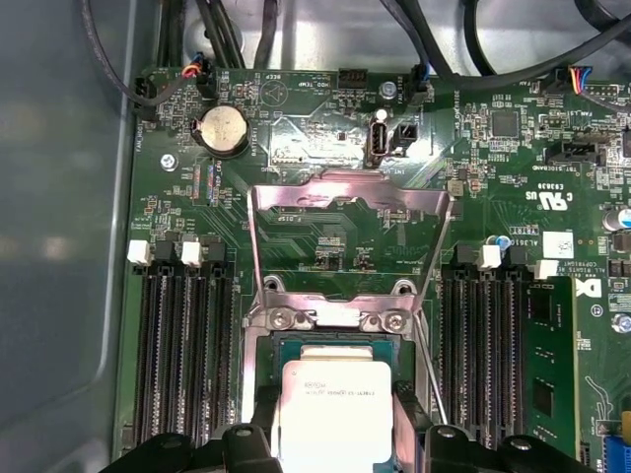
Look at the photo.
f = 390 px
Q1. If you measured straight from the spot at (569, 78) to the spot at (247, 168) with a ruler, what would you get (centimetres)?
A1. Approx. 13.8 centimetres

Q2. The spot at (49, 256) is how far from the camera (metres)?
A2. Approx. 0.122 metres

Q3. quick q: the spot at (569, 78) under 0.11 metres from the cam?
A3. No

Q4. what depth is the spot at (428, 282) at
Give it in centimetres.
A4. Approx. 16.4 centimetres

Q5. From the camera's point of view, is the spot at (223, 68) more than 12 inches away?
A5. No

